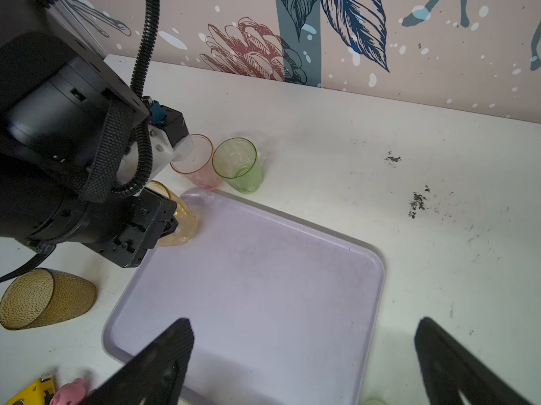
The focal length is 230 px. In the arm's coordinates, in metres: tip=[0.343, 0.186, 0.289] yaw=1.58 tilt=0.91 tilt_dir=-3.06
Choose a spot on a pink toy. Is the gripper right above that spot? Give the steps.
Pink toy: pixel (72, 389)
Spot straight below the gripper: (319, 317)
Gap right in the image ≈ -0.337 m
Gap up in the image ≈ -0.083 m
Image right, in the arm's axes = (cos(yaw), sin(yaw)) = (cos(1.58), sin(1.58)) = (-0.009, 1.000)
Image up, in the arm's axes = (-sin(yaw), cos(yaw)) = (-1.000, -0.009)
Move = gap right × image right + gap up × image up = -0.337 × (-0.009, 1.000) + (-0.083) × (-1.000, -0.009) = (0.086, -0.336) m
Goal = tip + move = (0.343, 0.186) + (0.086, -0.336) = (0.429, -0.150) m
Distance to move = √(0.086² + (-0.336)²) = 0.347 m
Lined up (within 0.02 m)? 0.347 ≥ 0.02, so no
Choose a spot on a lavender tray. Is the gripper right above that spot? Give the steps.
Lavender tray: pixel (262, 297)
Spot straight below the gripper: (319, 317)
Gap right in the image ≈ -0.088 m
Gap up in the image ≈ 0.026 m
Image right, in the arm's axes = (cos(yaw), sin(yaw)) = (cos(1.58), sin(1.58)) = (-0.009, 1.000)
Image up, in the arm's axes = (-sin(yaw), cos(yaw)) = (-1.000, -0.009)
Move = gap right × image right + gap up × image up = -0.088 × (-0.009, 1.000) + 0.026 × (-1.000, -0.009) = (-0.025, -0.088) m
Goal = tip + move = (0.343, 0.186) + (-0.025, -0.088) = (0.318, 0.098) m
Distance to move = √((-0.025)² + (-0.088)²) = 0.091 m
Lined up (within 0.02 m)? 0.091 ≥ 0.02, so no
